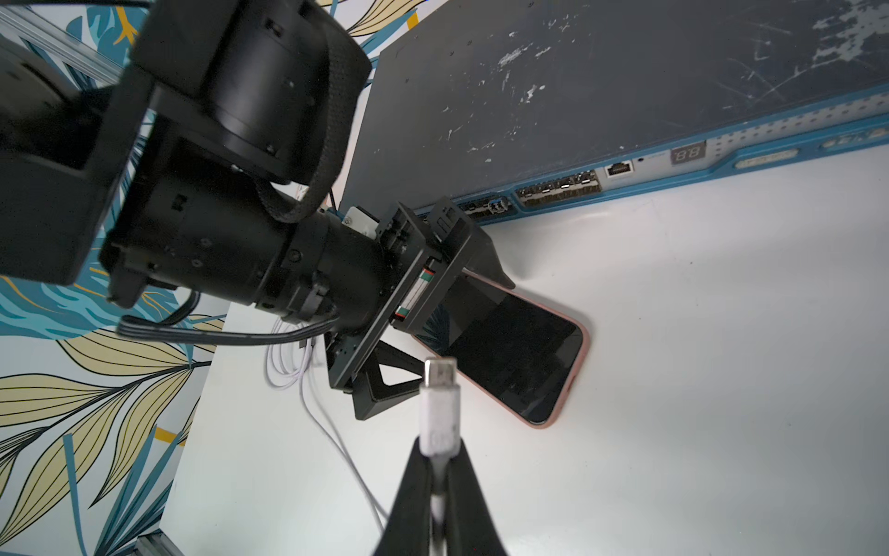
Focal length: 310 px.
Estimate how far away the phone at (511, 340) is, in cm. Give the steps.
True size ≈ 7.7 cm
Edges: (478, 386), (539, 304)
Size in the image = √((539 − 478)² + (386 − 304)²) = 102 px
Distance = focal length × true size ÷ size in the image = 310 × 7.7 ÷ 102 = 23.4 cm
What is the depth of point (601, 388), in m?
0.199
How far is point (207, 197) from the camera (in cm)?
12.3
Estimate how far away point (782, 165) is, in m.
0.180
